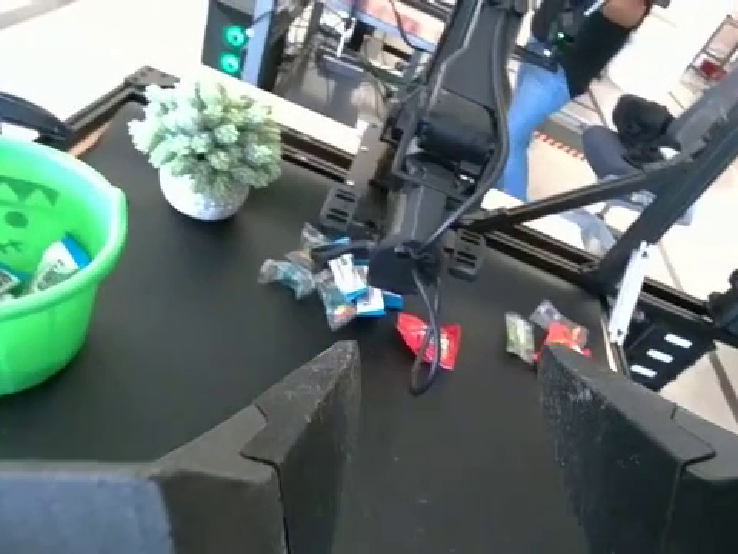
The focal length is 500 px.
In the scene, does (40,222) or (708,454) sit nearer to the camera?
(708,454)

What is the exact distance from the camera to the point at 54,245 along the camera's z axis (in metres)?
0.403

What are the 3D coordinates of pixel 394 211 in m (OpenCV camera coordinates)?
(0.022, -0.055, 0.423)

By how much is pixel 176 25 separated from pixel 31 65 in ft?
3.039

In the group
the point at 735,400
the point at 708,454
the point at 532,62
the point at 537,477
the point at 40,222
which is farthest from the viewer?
the point at 735,400

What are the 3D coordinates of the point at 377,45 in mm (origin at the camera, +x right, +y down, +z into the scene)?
(49, -1240, 2678)

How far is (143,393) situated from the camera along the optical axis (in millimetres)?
415

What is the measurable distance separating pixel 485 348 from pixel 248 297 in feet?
0.900

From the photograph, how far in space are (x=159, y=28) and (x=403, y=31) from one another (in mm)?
1792

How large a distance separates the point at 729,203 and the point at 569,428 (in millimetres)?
4491

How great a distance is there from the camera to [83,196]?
38.5cm

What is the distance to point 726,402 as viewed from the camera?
2123mm

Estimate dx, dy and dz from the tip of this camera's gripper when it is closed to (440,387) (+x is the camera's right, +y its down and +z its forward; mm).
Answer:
(57, 96, 411)

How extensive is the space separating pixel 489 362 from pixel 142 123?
450mm

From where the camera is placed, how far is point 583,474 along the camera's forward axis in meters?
0.083

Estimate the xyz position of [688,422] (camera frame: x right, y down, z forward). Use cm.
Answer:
(4.5, 2.1, 6.7)

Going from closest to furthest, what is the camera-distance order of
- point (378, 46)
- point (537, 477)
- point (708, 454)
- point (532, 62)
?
point (708, 454), point (537, 477), point (532, 62), point (378, 46)

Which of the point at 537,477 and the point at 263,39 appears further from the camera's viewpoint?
the point at 263,39

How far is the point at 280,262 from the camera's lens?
55.0cm

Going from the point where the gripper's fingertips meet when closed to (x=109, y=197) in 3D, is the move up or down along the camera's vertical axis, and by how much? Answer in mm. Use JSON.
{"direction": "up", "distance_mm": 76}

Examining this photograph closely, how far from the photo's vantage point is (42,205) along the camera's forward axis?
1.318 feet

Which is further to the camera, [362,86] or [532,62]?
[362,86]

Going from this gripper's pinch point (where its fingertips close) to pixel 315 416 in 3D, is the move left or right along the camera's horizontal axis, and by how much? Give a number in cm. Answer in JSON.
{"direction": "left", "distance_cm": 2.6}

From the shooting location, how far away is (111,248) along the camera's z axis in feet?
1.099

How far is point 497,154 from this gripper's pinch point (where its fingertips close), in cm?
32.6

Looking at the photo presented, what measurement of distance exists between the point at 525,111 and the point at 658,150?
0.857m

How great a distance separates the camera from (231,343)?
47.3cm
